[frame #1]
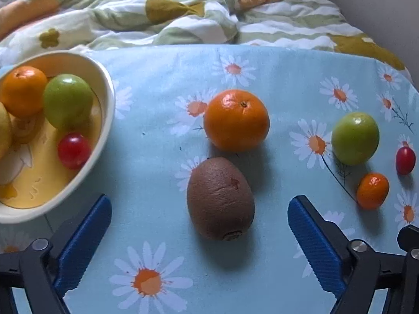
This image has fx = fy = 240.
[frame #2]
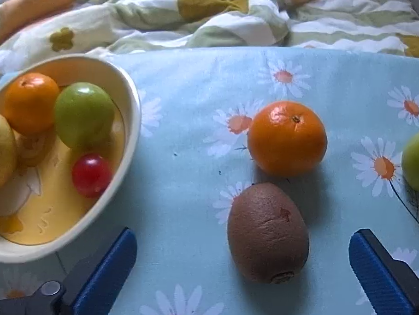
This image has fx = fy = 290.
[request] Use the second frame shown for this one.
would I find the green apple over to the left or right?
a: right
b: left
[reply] b
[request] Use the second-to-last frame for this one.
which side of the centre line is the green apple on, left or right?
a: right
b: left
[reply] b
